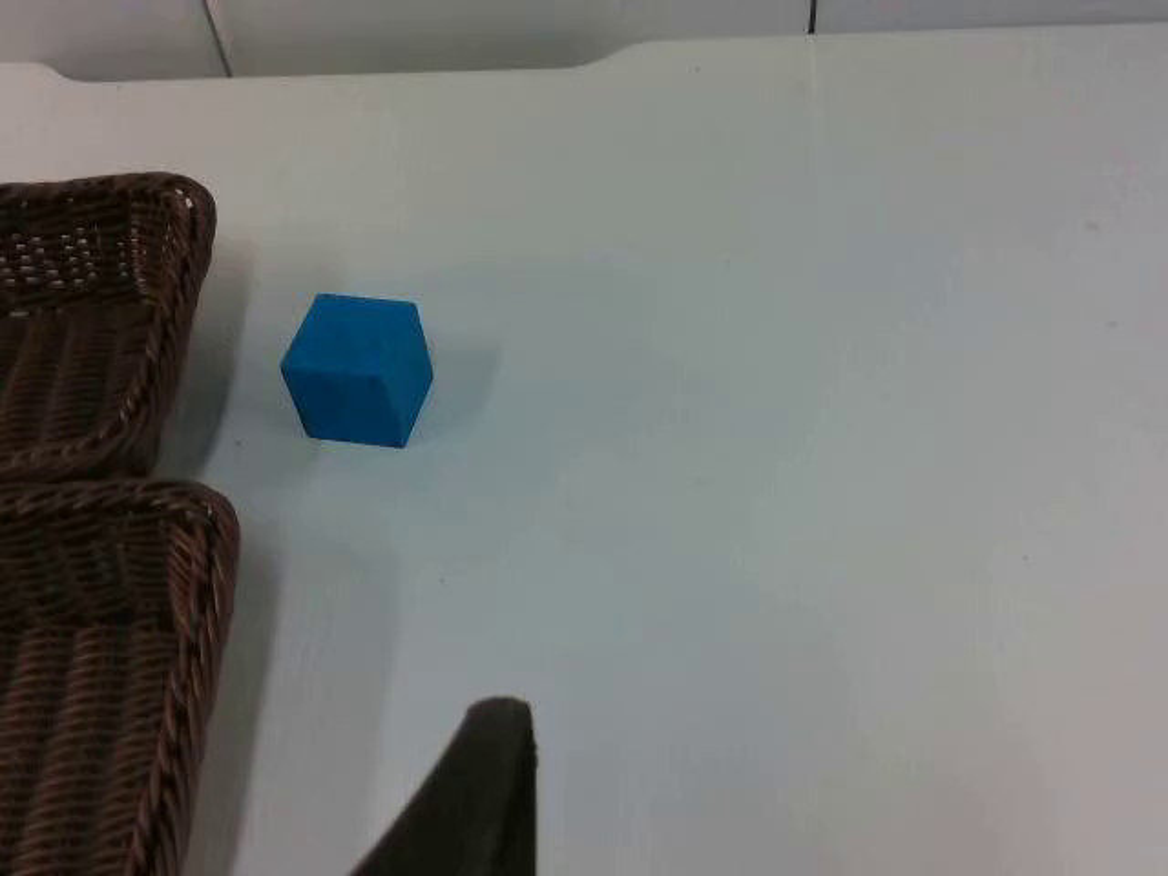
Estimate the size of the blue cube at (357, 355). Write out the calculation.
Physical size ~ 6.8 cm
Edges: (348, 442), (364, 297)
Size in pixels = sqrt((364 - 348)**2 + (442 - 297)**2) = 146 px
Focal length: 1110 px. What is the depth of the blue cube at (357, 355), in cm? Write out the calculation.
Depth = focal length * physical size / size in pixels = 1110 * 6.8 / 146 = 51.7 cm
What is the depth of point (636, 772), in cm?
40.9
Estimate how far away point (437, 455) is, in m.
0.516
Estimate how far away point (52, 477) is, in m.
0.438
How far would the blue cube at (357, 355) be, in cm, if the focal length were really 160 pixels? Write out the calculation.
Depth = focal length * physical size / size in pixels = 160 * 6.8 / 146 = 7.5 cm
